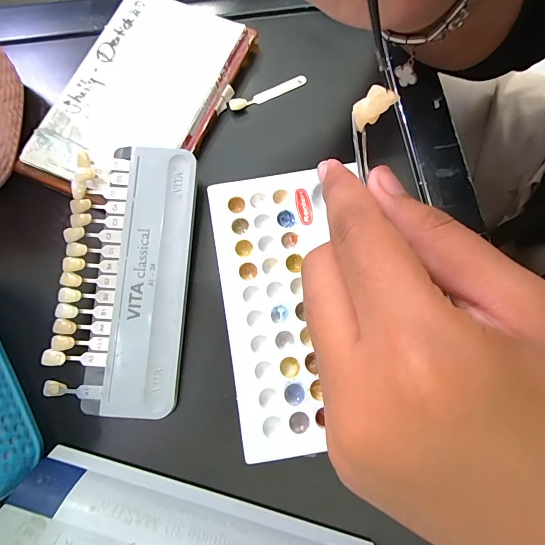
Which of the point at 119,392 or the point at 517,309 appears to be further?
the point at 119,392

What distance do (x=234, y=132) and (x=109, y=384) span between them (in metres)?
0.175

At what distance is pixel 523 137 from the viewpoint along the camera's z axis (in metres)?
0.346

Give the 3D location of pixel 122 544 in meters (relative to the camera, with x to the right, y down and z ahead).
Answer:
(-0.063, 0.114, 0.145)

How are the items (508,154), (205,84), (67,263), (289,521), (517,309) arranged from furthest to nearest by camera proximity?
(508,154) > (205,84) > (67,263) > (289,521) > (517,309)

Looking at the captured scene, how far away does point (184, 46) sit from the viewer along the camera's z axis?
22.8cm

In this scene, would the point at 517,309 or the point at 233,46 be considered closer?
the point at 517,309

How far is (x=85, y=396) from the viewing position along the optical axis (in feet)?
0.601

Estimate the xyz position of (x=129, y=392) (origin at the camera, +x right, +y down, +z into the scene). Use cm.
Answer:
(-7.4, 6.3, 18.1)

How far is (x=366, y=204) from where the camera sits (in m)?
0.097

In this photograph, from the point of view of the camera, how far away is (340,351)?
0.086 metres

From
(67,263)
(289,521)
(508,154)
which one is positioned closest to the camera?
(289,521)

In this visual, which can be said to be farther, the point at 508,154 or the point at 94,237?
the point at 508,154

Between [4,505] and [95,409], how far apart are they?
0.160 feet

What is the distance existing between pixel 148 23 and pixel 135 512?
11.22 inches

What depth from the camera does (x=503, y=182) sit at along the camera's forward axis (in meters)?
0.355

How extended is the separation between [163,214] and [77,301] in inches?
2.59

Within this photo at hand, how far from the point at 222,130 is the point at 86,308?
14.1cm

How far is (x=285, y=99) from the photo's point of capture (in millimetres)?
237

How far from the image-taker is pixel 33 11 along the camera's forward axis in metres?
0.253

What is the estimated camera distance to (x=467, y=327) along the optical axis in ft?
0.232

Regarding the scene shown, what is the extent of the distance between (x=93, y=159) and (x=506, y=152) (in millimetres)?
377

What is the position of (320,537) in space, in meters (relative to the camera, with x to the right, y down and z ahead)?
(0.022, 0.125, 0.164)
